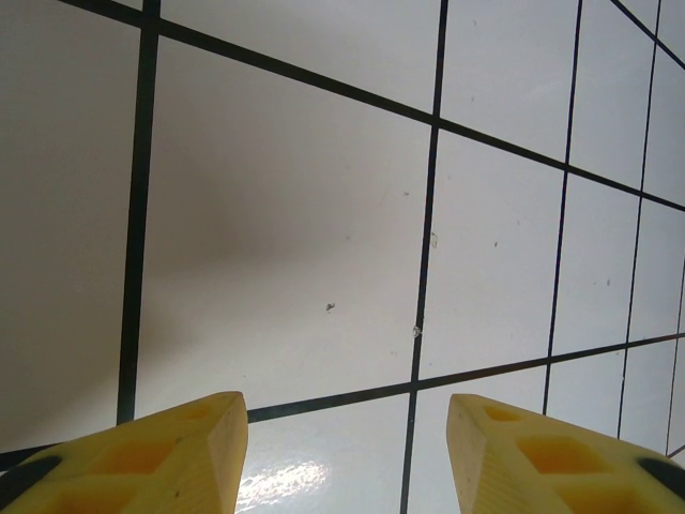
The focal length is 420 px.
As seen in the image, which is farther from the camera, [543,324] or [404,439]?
[543,324]

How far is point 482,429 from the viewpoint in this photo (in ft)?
0.240

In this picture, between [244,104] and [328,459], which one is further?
[328,459]

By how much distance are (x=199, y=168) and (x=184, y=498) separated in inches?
3.03

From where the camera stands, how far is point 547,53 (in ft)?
0.654

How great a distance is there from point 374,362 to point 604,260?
0.181m

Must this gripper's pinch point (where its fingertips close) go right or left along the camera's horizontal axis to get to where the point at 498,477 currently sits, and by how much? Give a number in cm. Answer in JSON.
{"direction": "right", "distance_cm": 2.3}

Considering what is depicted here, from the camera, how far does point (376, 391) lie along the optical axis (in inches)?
5.91

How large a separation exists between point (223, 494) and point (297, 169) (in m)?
0.085

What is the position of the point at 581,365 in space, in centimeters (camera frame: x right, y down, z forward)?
(13.9, 6.1, 24.2)

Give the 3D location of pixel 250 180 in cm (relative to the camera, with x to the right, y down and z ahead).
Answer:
(-2.5, -2.2, 11.7)

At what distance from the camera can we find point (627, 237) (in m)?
0.268

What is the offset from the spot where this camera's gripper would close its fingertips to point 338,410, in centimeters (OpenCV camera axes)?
(-0.2, 1.6, 4.7)

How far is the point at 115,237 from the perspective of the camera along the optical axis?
0.324 feet

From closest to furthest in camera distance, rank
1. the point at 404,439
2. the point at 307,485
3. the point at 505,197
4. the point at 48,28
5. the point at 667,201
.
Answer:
the point at 48,28, the point at 307,485, the point at 404,439, the point at 505,197, the point at 667,201

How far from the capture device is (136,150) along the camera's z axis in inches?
3.94

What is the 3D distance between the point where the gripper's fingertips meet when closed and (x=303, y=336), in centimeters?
4.1

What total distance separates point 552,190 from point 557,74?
0.184 feet

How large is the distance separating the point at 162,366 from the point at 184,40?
8.2cm

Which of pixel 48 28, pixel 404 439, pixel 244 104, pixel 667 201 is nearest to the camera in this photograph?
pixel 48 28

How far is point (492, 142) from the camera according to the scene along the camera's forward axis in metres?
0.180

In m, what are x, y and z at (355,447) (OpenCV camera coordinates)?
(0.005, 0.065, 0.146)

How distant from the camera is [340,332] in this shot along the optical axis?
0.139 meters

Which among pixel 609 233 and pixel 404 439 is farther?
pixel 609 233

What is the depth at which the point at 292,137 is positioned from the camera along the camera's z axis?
0.124m

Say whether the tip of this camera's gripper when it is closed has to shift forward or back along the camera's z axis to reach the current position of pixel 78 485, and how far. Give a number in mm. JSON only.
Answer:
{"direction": "back", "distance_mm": 36}
